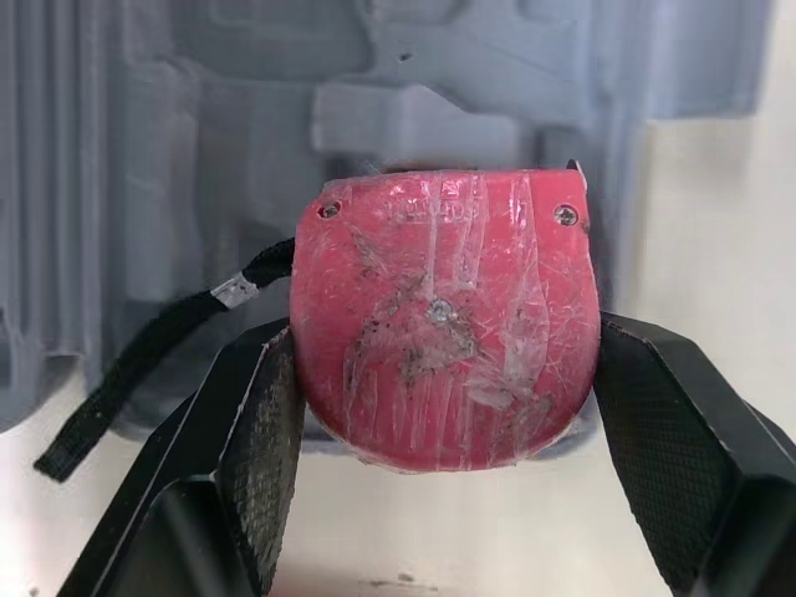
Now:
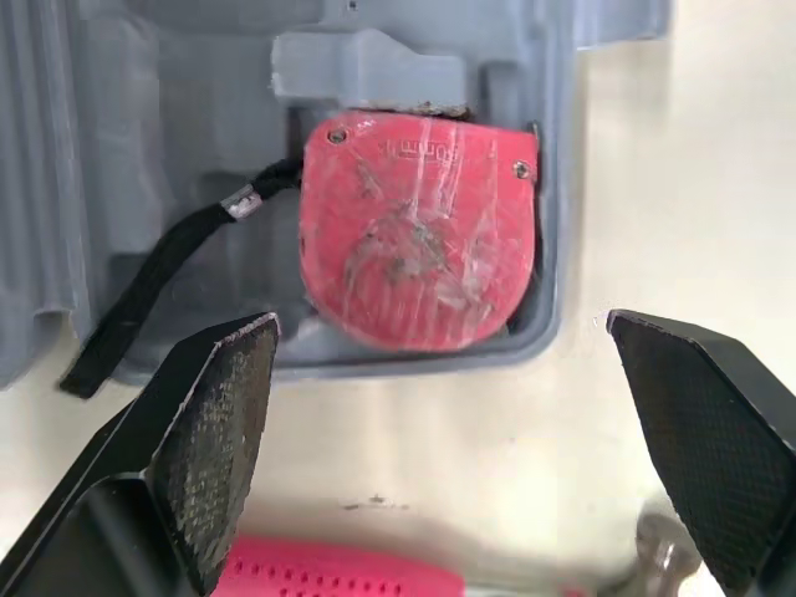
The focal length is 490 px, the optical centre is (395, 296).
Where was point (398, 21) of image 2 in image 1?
[452, 77]
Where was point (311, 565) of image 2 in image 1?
out of view
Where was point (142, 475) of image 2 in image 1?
on the gripper
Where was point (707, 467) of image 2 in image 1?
on the gripper
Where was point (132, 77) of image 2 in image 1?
[168, 121]
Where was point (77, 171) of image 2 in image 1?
[102, 213]
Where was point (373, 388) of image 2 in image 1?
hidden
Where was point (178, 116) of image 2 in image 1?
[211, 162]
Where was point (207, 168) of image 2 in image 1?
[235, 217]
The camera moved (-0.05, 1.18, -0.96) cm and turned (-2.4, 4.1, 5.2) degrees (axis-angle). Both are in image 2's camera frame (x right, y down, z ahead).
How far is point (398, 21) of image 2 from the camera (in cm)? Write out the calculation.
Match in image 1: (452, 77)
Lens distortion: small
Corrected for the turn = (452, 77) rotated by (2.4, -4.1, -5.2) degrees = (396, 50)
Disparity in y = 50 - 21 = 29 px
Pixels from centre = 50 - 296 = -246 px
Depth = (focal length * move down - pixels from centre * move ahead) / disparity = (490 * 1.18 - (-246) * (-0.96)) / 29 = (578.2 - 236.16) / 29 = 342.04 / 29 = 11.8 cm
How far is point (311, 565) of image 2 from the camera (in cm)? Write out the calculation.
Match in image 1: out of view, so can't triangulate
Depth by eye ≈ 13.9 cm
